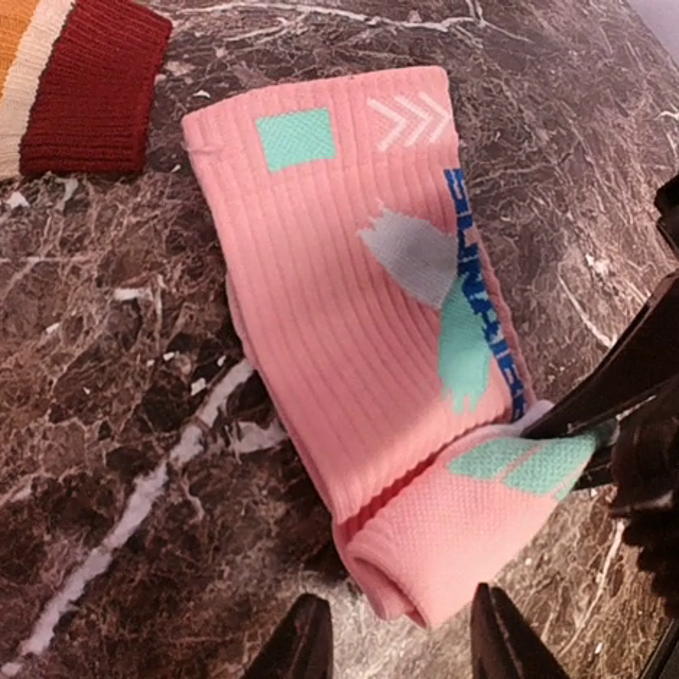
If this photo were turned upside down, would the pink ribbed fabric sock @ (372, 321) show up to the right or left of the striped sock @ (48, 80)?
Left.

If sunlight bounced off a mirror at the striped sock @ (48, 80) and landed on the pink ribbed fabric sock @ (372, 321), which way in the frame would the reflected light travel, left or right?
Right.

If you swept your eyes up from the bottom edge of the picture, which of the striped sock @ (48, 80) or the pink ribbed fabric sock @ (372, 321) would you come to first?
The pink ribbed fabric sock.

